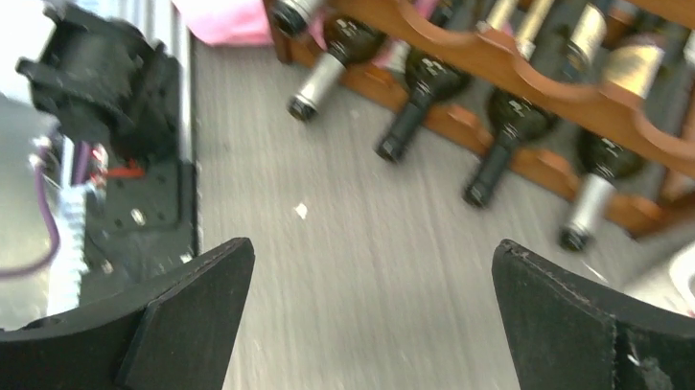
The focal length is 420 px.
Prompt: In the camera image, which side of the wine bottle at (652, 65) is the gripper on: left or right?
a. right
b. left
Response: b

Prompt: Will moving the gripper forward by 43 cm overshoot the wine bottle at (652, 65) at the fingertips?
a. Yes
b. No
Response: a

